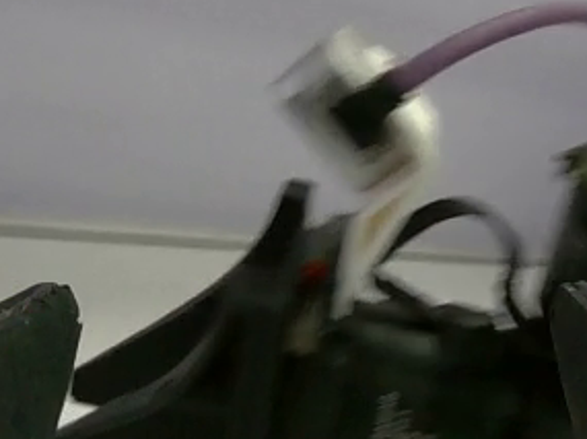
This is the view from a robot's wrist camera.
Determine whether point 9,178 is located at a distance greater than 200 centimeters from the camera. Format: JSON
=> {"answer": false}
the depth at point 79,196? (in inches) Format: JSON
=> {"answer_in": 31.9}
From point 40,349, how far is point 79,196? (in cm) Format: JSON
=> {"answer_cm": 69.5}
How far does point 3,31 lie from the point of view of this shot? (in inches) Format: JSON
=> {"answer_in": 27.2}
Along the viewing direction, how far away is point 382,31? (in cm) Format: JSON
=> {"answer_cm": 80.8}
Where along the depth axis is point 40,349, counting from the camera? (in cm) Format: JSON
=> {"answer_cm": 13.8}
